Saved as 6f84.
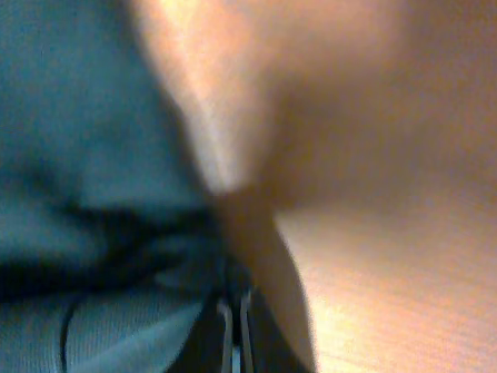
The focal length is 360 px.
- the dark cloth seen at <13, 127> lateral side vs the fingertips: left
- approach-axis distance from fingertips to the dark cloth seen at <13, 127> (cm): 4.3
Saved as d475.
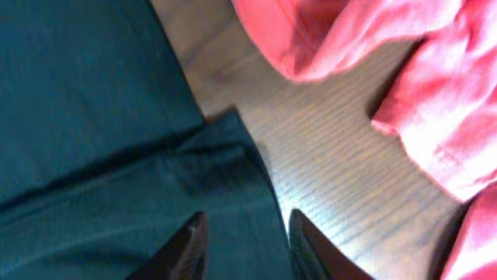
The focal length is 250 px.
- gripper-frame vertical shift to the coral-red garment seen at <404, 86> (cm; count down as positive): -3.7
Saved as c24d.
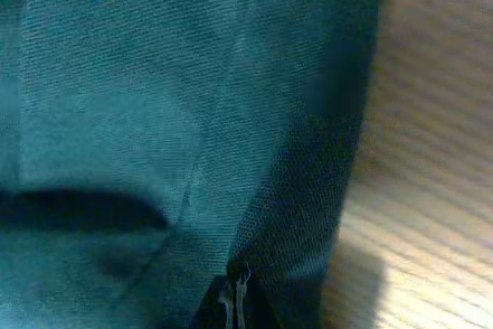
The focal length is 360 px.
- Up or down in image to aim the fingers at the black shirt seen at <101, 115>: up
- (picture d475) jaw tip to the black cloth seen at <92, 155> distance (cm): 11.8
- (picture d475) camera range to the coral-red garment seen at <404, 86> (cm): 15.4
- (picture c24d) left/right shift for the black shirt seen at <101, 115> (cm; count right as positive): -3.8
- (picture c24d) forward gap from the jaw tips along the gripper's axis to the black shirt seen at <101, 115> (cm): 3.1
